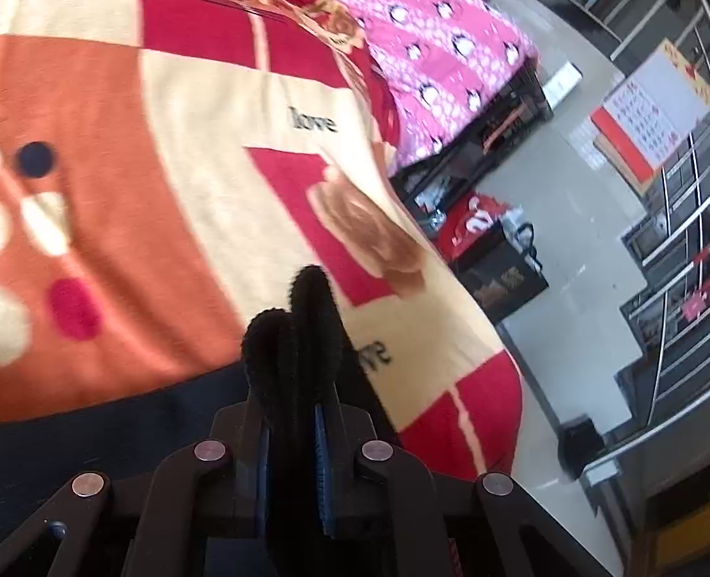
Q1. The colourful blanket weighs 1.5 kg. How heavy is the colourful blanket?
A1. 1.5 kg

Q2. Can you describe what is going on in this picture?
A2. A dark gripper is holding a piece of black fuzzy fabric above a large, colourful blanket. Beyond it are a pink covered surface, some bags on a shiny floor, and metal railings or racks along the right side. A calendar with a white page and red parts is also visible near the upper right.

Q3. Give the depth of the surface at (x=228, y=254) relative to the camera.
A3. 219mm.

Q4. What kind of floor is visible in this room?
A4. A shiny, light grey floor.

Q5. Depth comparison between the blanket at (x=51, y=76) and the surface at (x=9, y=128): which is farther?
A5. The blanket at (x=51, y=76).

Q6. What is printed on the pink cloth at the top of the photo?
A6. It has a repeating pattern of little penguins on a pink background.

